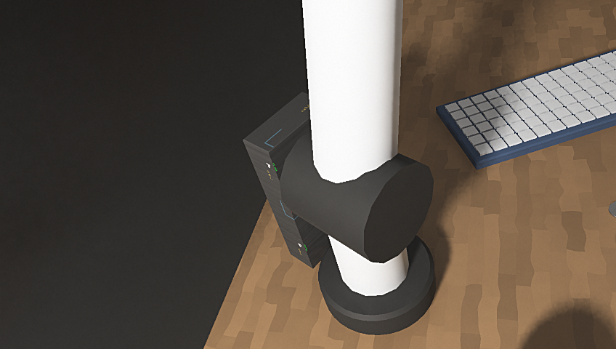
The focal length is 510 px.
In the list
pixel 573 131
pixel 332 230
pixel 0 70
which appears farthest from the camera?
pixel 573 131

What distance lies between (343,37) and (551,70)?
19.72 inches

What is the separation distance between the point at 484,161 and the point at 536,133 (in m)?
0.077

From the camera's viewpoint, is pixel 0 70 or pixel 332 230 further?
pixel 0 70

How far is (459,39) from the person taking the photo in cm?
85.7

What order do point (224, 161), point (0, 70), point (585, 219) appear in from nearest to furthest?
point (0, 70)
point (585, 219)
point (224, 161)

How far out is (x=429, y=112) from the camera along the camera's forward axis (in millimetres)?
740

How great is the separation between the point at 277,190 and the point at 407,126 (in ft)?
0.954

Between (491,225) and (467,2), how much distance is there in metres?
0.528

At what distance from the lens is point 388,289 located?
50.0cm

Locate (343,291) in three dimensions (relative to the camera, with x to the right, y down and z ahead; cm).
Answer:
(3.6, 11.8, 51.6)

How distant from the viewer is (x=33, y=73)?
55.4 cm

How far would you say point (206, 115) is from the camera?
0.886 metres

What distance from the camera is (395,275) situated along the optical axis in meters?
0.492

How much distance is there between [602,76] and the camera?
26.88 inches

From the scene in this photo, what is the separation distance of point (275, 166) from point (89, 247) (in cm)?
30.4

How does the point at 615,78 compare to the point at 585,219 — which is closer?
the point at 585,219

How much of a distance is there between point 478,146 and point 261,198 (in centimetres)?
56.0

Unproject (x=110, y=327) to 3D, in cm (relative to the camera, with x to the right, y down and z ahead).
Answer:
(-26.1, 20.1, 67.4)

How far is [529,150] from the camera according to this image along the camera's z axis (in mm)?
632

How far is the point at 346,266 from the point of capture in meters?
0.486

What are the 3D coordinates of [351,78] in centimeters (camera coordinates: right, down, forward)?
(3.1, -6.7, 35.6)
